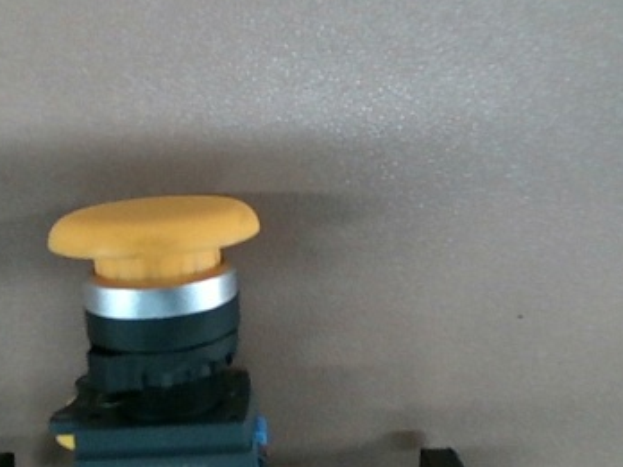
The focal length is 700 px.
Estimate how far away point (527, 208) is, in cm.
15.2
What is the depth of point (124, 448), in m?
0.126
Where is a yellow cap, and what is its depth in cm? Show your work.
Pixel: (145, 240)
Edge pixels: (49, 247), (251, 236)
Size in pixels = √((251 - 49)² + (247 - 236)²) = 202 px
Actual size ≈ 3.7 cm
Depth = focal length · actual size / size in pixels = 700 · 3.7 / 202 = 12.8 cm
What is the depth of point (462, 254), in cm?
15.2
